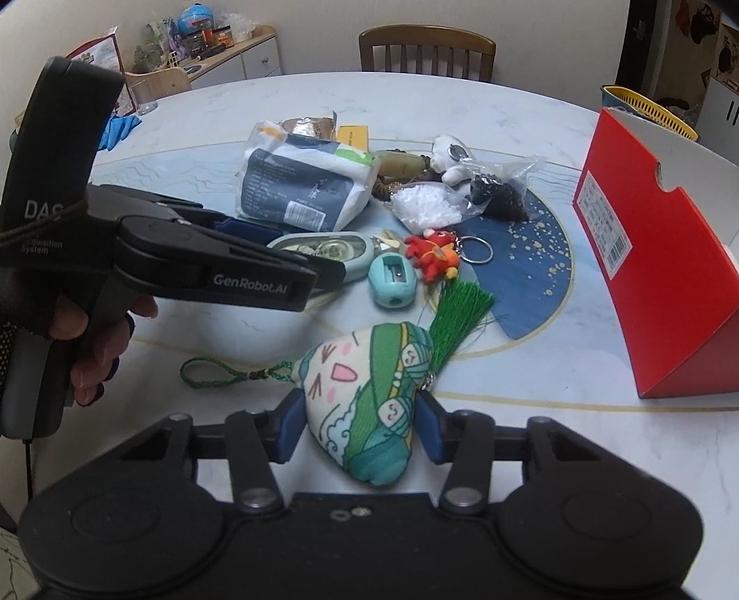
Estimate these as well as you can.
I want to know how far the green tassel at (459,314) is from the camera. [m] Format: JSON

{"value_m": 0.214}

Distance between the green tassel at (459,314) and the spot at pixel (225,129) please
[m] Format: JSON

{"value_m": 0.434}

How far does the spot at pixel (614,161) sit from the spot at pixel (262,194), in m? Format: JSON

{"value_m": 0.290}

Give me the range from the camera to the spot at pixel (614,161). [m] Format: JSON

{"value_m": 0.212}

